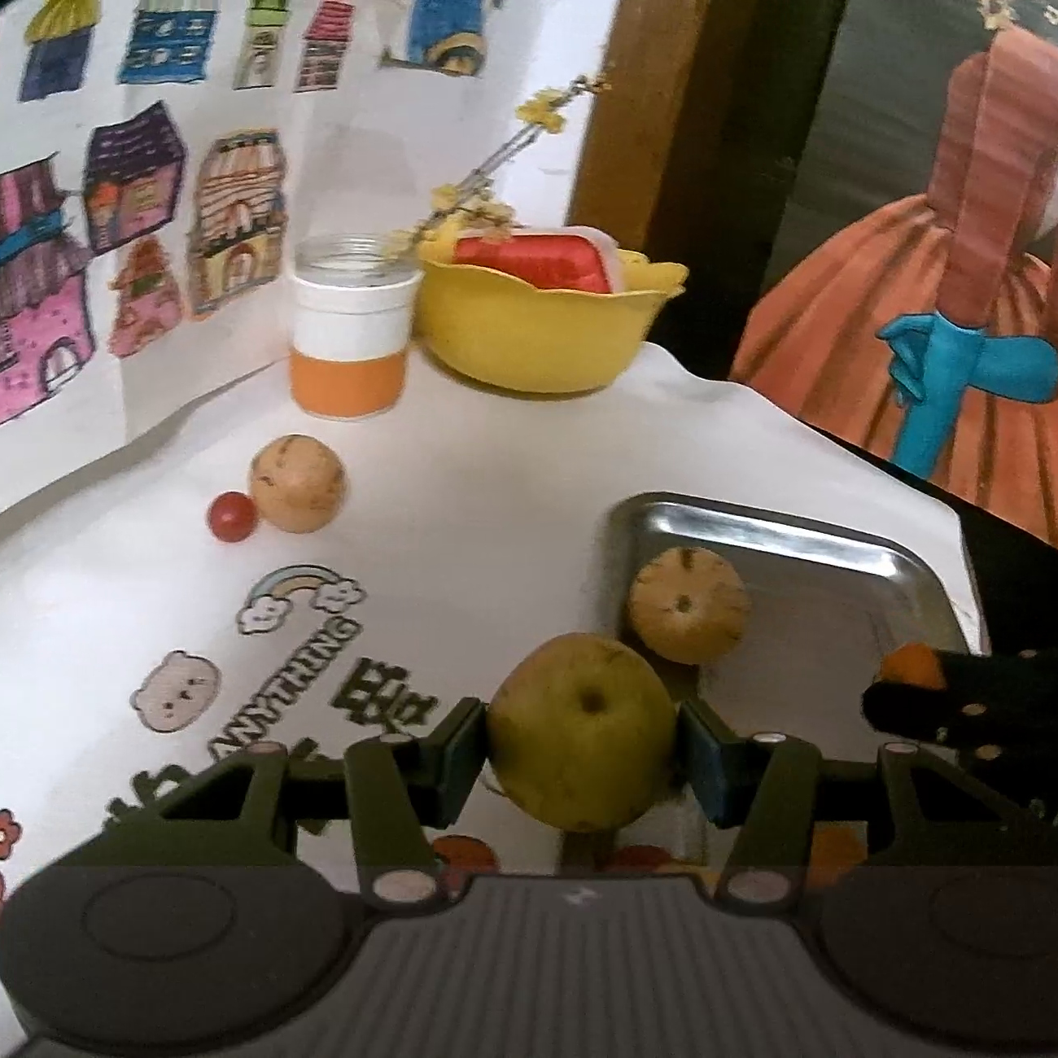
[request] the yellow-green fruit at (x=583, y=718) broader than 2 centimetres
[reply] yes
[request] Identify the one closer to the camera: the white-and-orange jar at (x=353, y=295) or the small red fruit at (x=231, y=519).
[reply] the small red fruit
[request] Is the yellow bowl at (x=502, y=332) or the yellow-green fruit at (x=583, y=718) the nearer one?
[reply] the yellow-green fruit
